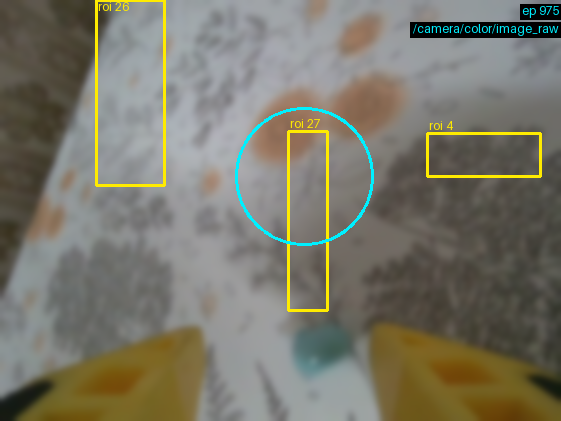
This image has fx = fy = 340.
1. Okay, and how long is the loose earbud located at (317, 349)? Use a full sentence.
The length of the loose earbud located at (317, 349) is about 0.9 in.
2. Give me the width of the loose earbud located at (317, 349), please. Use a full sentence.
The loose earbud located at (317, 349) has a width of 0.6 in.
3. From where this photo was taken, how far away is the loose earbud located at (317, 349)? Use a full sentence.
The estimated depth of the loose earbud located at (317, 349) from the camera is 4.9 in.
